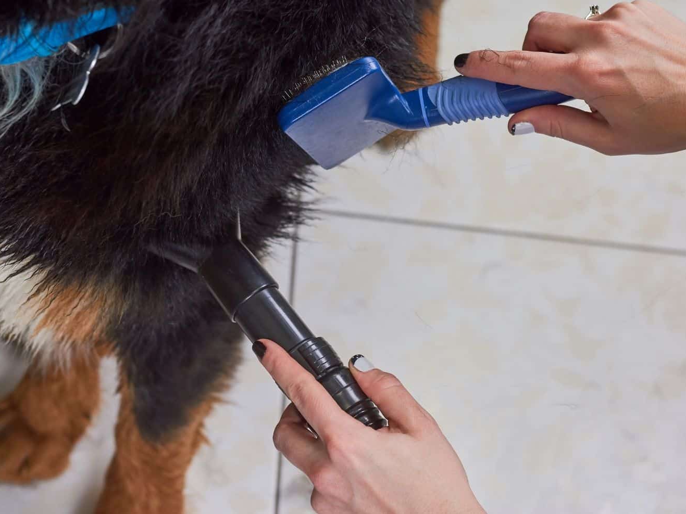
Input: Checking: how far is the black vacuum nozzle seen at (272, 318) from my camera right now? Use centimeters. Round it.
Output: 68
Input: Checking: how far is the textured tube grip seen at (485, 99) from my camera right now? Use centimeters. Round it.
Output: 65
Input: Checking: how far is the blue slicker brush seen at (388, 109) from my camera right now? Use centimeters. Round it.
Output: 65
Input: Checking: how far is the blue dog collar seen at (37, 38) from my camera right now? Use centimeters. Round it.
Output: 56
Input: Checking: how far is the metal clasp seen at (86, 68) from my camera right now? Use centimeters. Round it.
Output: 59
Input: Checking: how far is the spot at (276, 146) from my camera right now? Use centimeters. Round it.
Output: 65
